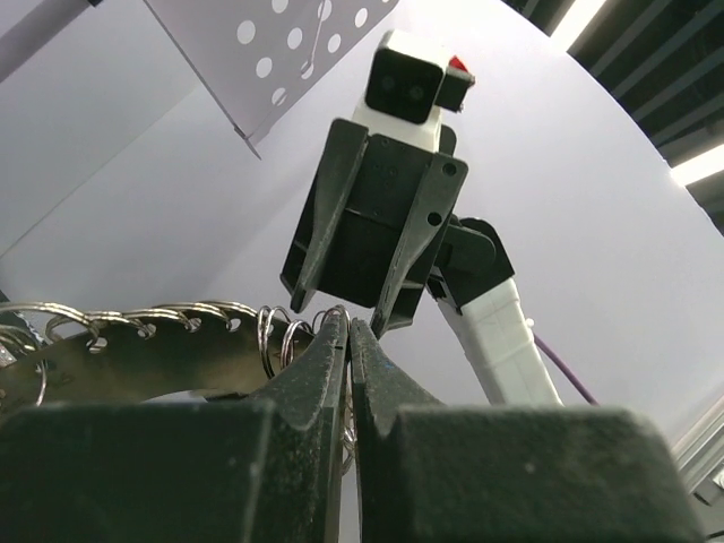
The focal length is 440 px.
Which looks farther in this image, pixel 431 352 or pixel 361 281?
pixel 431 352

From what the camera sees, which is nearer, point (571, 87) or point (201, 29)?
point (201, 29)

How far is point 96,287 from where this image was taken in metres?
0.767

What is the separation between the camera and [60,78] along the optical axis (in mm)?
634

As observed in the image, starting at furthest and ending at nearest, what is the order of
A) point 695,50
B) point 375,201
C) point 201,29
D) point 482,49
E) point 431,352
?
point 695,50
point 482,49
point 431,352
point 201,29
point 375,201

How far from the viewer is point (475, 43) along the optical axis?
79.5 centimetres

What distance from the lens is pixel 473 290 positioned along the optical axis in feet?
1.174

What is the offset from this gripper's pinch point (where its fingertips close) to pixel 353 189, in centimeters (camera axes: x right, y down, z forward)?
(0.2, -6.9, 11.7)

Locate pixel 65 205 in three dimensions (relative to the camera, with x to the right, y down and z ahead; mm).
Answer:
(-523, -127, 795)

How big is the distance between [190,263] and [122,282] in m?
0.124

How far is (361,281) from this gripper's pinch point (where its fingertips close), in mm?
124

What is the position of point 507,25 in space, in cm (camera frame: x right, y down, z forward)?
(27.9, -45.4, 79.7)

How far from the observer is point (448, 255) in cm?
33.7

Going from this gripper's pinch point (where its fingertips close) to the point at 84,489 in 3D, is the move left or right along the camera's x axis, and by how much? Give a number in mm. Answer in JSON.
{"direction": "left", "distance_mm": 17}

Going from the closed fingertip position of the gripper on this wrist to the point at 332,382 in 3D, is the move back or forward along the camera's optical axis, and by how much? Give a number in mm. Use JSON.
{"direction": "back", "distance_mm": 59}

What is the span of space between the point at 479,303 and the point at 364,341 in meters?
0.264

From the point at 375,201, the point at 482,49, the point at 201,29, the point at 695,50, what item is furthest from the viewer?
the point at 695,50

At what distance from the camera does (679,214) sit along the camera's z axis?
0.756 m

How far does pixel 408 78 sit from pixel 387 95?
1.8 centimetres

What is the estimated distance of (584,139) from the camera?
77.1 cm

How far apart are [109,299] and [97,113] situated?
30.9cm

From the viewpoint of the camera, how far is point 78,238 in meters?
0.783

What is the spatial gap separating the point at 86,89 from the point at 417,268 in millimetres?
668

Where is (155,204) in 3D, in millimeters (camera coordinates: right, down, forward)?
(-353, -126, 785)

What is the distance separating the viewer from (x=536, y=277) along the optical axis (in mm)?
751

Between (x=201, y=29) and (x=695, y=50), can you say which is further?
(x=695, y=50)

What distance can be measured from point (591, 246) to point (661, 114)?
5.315ft
